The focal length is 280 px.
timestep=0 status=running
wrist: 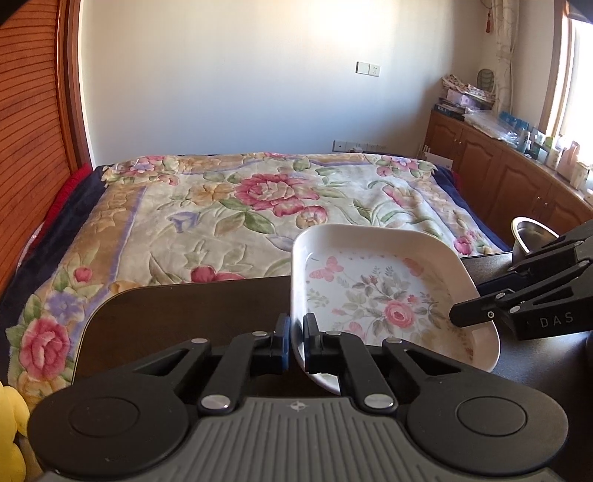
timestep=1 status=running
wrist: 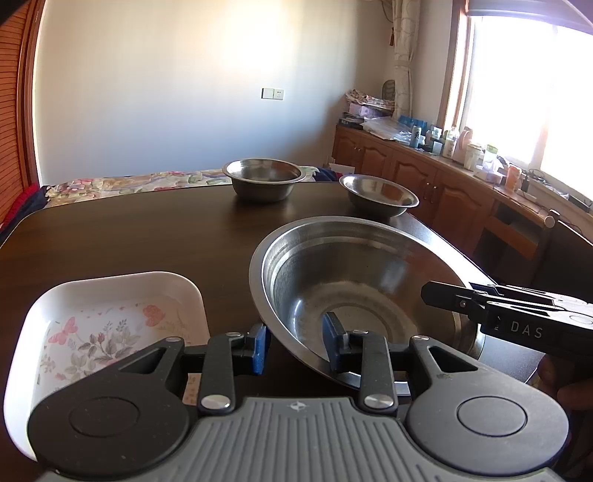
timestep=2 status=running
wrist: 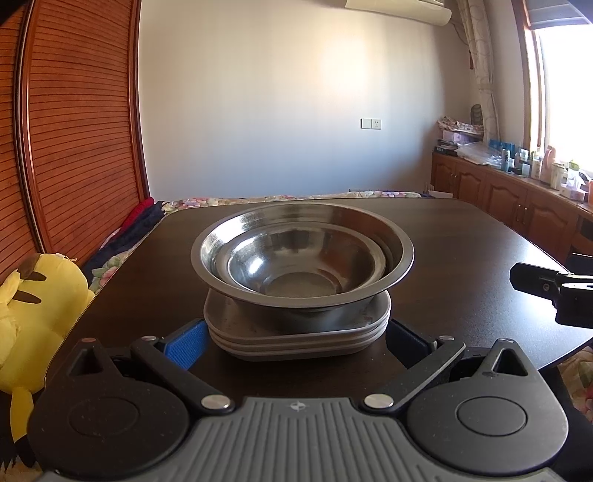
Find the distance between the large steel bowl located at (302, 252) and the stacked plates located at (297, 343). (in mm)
95
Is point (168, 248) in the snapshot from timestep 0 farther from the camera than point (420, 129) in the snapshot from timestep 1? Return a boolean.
False
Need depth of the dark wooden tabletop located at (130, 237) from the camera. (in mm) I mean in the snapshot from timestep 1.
287
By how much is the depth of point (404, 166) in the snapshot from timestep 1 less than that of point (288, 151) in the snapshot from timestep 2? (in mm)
547
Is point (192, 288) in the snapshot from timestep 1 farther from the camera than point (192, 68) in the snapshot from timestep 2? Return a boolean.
False
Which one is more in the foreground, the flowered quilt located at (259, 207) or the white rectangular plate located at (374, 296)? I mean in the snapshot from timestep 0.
white rectangular plate
